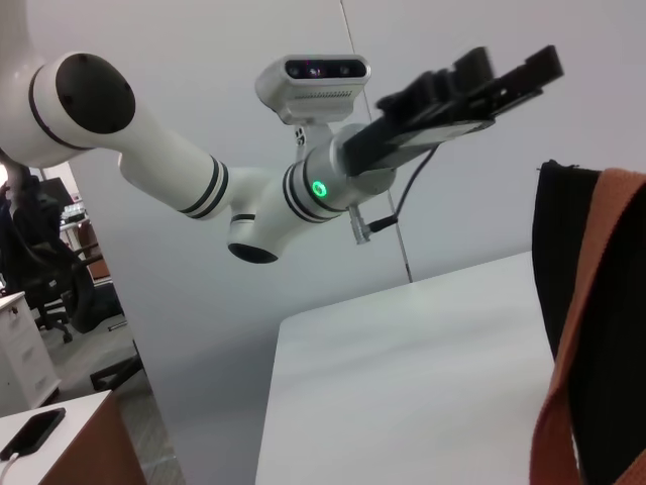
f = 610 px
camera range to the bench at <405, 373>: 22.9 inches
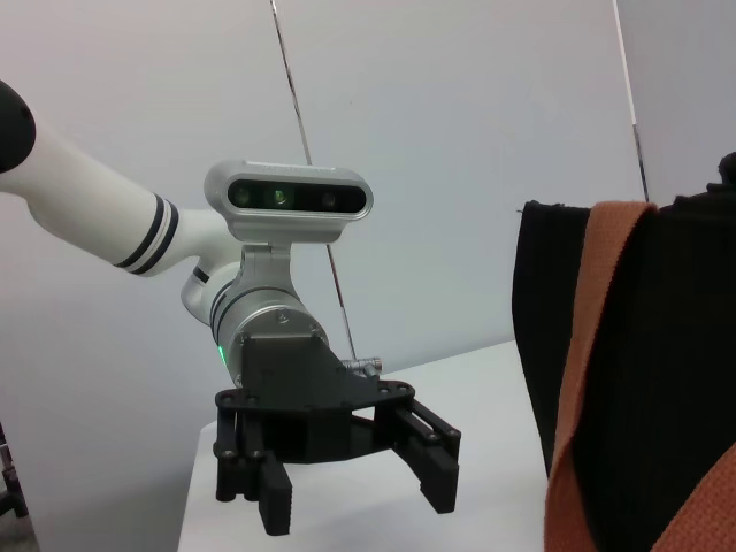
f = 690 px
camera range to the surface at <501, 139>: 33.8 inches
